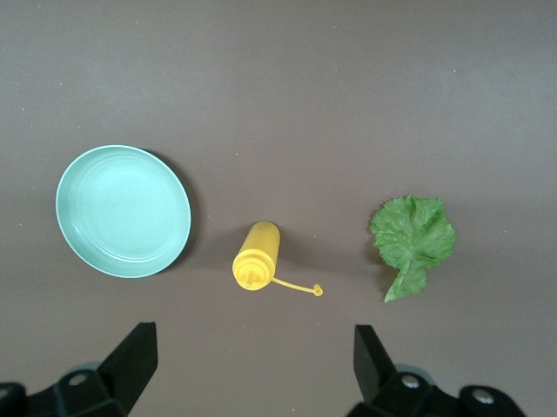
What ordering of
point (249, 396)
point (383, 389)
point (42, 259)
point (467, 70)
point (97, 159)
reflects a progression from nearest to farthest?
point (383, 389) < point (467, 70) < point (97, 159) < point (42, 259) < point (249, 396)

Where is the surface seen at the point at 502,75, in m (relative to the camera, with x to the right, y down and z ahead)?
(0.297, -0.181, 0.447)

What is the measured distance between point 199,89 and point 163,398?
519 mm

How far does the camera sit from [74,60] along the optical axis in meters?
0.46

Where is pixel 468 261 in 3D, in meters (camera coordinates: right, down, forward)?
(0.285, 0.079, 0.507)

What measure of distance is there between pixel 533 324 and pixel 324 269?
0.34m

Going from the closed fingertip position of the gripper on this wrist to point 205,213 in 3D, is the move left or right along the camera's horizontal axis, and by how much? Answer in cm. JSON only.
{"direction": "left", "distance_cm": 10.1}

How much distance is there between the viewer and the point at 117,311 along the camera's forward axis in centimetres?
54.9

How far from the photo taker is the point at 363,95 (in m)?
0.46

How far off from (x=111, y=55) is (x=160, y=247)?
280mm

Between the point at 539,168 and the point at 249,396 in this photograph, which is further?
the point at 249,396

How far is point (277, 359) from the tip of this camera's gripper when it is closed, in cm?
43.6

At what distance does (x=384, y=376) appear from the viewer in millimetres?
112

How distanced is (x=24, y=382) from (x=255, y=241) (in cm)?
52.5

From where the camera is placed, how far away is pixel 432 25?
0.44 m

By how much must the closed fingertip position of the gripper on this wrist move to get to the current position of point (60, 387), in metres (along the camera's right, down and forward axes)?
(-0.056, -0.006, -0.062)

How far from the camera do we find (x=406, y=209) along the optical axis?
48.6 centimetres

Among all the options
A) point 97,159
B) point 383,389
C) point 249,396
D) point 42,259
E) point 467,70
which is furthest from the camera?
point 249,396

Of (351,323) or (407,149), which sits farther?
(351,323)

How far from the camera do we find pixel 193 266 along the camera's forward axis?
0.53m

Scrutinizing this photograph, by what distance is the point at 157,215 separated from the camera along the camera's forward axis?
503mm

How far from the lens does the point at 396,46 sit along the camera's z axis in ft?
1.46

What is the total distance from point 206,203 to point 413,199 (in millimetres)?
302

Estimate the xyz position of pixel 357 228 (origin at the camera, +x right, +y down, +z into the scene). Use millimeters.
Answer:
(114, 28, 502)

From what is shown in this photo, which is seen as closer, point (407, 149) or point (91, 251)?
point (407, 149)

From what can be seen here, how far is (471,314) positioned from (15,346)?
758 mm

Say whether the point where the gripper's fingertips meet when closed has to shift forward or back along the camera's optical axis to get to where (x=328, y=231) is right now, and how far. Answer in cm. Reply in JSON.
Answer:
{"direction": "forward", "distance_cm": 34.1}
